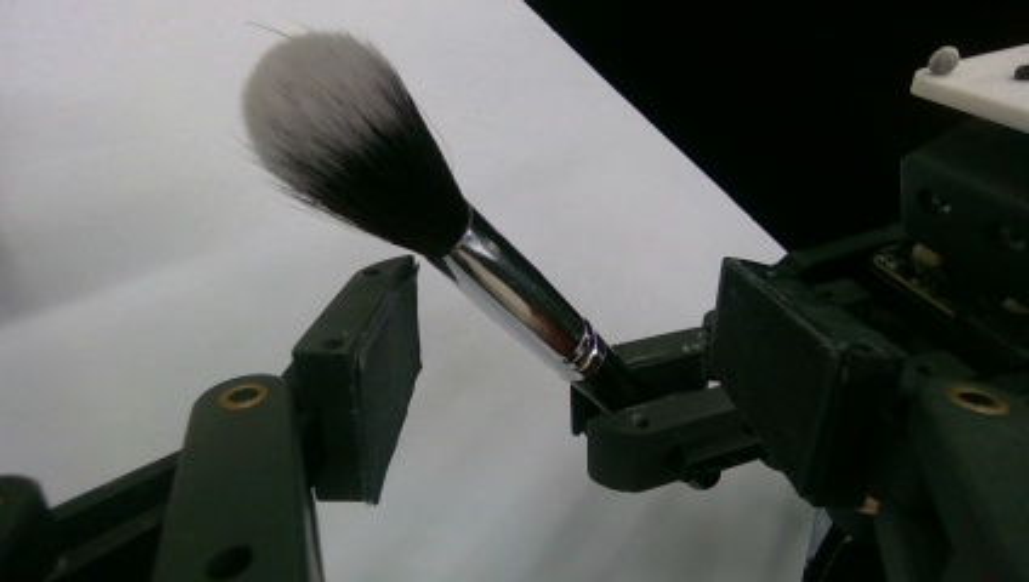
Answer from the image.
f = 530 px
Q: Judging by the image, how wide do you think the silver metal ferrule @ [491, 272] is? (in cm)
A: 1.2 centimeters
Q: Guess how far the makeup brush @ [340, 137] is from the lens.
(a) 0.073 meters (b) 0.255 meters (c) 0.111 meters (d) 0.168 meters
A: a
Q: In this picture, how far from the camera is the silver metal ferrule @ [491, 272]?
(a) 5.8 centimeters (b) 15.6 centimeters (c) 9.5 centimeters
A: c
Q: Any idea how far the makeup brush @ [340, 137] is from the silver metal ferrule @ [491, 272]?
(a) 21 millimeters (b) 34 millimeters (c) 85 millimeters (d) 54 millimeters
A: b
